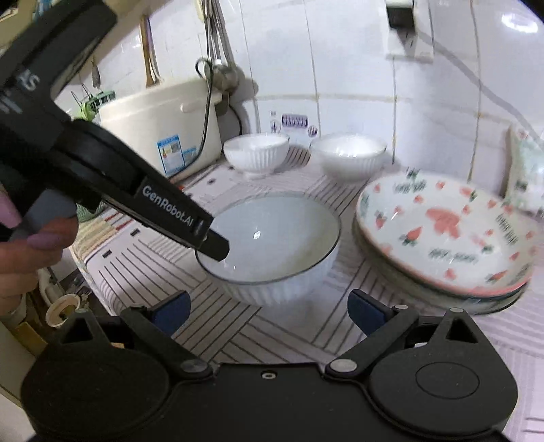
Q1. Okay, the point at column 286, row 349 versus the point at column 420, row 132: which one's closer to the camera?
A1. the point at column 286, row 349

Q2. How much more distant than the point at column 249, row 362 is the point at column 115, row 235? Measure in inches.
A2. around 7.5 inches

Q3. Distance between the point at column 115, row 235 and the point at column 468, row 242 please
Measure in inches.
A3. around 18.9 inches

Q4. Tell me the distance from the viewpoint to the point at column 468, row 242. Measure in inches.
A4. around 7.8 inches

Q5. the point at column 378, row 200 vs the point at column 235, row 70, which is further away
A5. the point at column 235, row 70

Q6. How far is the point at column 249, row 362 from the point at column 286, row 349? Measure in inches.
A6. around 1.2 inches

